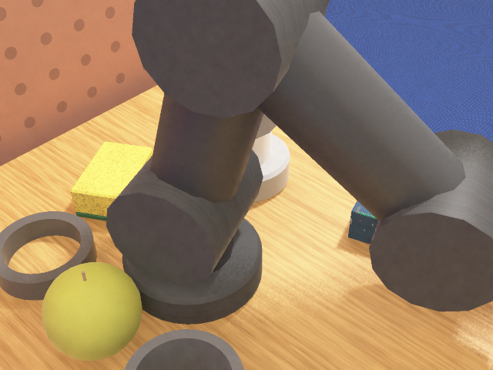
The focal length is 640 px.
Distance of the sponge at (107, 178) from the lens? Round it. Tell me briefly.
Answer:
Maybe 68 cm.
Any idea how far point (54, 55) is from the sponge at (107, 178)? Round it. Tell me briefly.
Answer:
About 21 cm.
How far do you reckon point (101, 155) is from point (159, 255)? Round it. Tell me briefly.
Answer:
~22 cm
